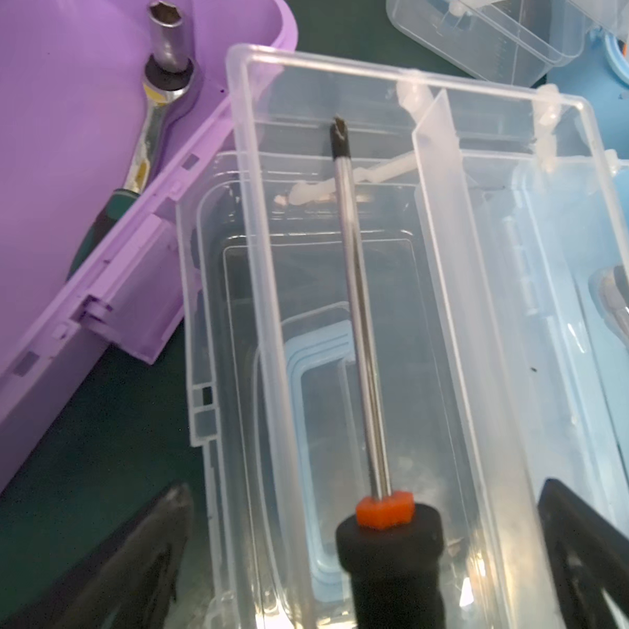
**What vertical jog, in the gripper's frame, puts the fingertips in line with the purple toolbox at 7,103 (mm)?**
94 mm up

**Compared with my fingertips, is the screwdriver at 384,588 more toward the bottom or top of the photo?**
bottom

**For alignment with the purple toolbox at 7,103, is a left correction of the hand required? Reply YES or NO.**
YES

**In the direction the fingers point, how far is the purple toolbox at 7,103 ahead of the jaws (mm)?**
roughly 137 mm

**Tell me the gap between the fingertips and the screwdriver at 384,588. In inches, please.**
roughly 0.7 in

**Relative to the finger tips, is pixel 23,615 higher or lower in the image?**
lower

